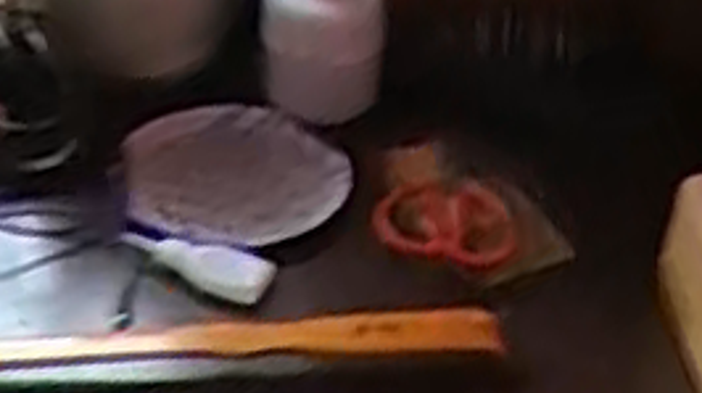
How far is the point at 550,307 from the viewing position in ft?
2.90

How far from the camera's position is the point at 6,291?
0.90 m

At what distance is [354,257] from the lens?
0.89 m

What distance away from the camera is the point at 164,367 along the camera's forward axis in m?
0.82

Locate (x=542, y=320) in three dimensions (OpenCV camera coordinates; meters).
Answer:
(0.107, 0.070, 0.878)

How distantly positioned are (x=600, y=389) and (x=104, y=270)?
0.959 feet

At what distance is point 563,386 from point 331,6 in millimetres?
282

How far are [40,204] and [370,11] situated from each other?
240 mm

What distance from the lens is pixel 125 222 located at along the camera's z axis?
2.962 feet

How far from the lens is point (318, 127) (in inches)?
39.07

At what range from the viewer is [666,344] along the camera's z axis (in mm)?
858

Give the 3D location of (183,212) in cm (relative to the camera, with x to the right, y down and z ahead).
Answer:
(-9.6, 0.9, 89.5)

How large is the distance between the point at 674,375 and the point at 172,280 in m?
0.29

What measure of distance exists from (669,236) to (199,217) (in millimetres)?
264

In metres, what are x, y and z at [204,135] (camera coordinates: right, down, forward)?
(-0.091, -0.038, 0.974)

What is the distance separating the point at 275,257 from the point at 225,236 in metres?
0.03

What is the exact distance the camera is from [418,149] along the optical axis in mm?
982

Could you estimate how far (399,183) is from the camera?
3.083ft
